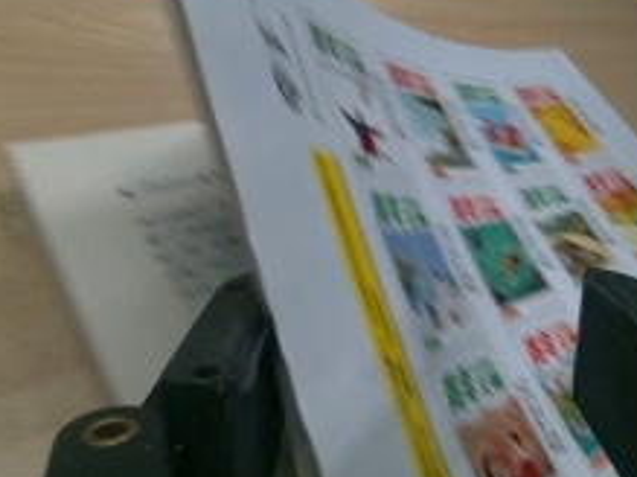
> Estimate the camera's range to point (193, 126). A rough figure will do.
Roughly 179 millimeters
> How far would I have to move to get from the cover at (434, 225) to the white inner page at (129, 225) in a straight line? A rough figure will do.
Roughly 75 millimeters
> What's the range from the camera to point (303, 365)? A rough figure will do.
Roughly 90 millimeters
> So how far away from us is point (4, 397) in this picture? A rough figure will do.
Roughly 125 millimeters
> How far do you reckon point (4, 397) is from point (88, 138)? A rough figure will do.
Roughly 69 millimeters
> I want to know how far the cover at (434, 225) is from the camera. A rough figure will do.
Roughly 160 millimeters
